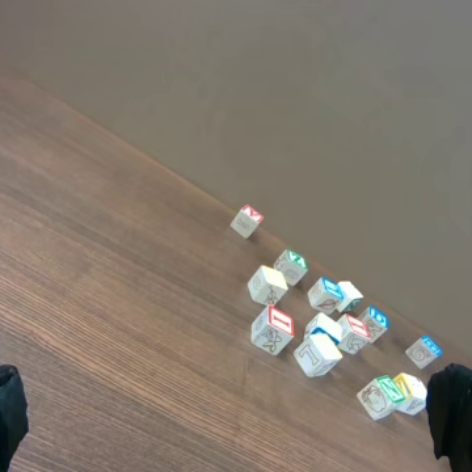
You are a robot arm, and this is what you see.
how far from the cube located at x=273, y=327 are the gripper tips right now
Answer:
31.4 centimeters, roughly.
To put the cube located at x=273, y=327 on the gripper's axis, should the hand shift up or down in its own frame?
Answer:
Move the gripper down.
